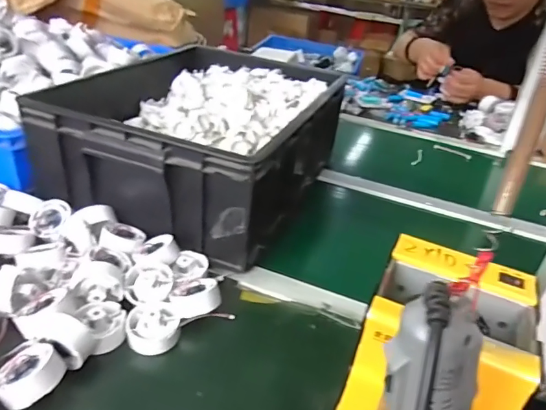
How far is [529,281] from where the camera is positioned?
388 mm

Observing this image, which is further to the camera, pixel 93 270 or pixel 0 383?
pixel 93 270

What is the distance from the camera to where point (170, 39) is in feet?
4.621

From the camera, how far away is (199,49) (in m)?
0.947

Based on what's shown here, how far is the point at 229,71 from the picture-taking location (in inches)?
36.42

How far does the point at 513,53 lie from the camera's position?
142.9 centimetres

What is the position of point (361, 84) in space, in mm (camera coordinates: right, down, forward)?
(281, -383, 1412)

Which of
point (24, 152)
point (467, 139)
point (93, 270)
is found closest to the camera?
point (93, 270)

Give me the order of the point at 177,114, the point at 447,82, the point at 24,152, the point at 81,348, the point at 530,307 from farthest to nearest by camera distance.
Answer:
the point at 447,82
the point at 177,114
the point at 24,152
the point at 81,348
the point at 530,307

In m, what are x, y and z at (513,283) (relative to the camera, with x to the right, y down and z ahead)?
(0.208, 0.068, 0.383)

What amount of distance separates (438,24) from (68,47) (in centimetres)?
122.6

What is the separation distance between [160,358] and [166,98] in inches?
20.54

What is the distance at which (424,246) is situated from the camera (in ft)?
1.361

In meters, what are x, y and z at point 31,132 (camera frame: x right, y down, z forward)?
(-0.329, -0.098, 0.611)

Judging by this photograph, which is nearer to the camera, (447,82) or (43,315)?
(43,315)

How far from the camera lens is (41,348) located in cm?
41.8

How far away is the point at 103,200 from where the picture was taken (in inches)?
24.00

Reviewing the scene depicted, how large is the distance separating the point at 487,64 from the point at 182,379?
4.847ft

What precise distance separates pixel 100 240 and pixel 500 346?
1.517 feet

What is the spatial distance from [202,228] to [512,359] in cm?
36.7

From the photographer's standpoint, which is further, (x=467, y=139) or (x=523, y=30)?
(x=523, y=30)

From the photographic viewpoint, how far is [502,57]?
1.456 meters

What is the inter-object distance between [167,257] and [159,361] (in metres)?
0.134
